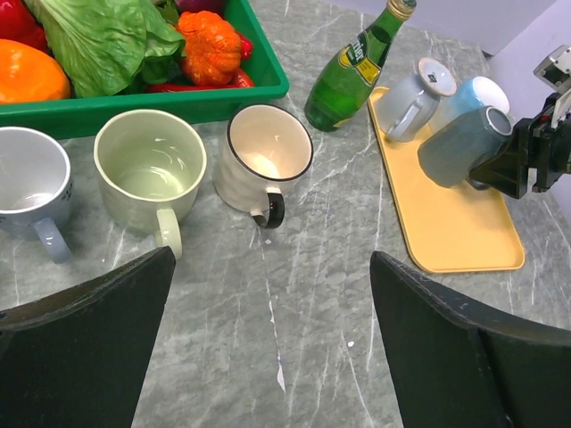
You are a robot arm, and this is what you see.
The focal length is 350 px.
In the wrist camera image, does the cream mug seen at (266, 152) need to be moved right or left to be at the yellow tray seen at (459, 229)?
right
When the yellow tray seen at (459, 229) is moved to the green vegetable basket seen at (66, 118), does it go right or left in the photo?
left
With respect to the picture, does the green vegetable basket seen at (66, 118) head down or up to reach the yellow tray seen at (459, 229)?
down
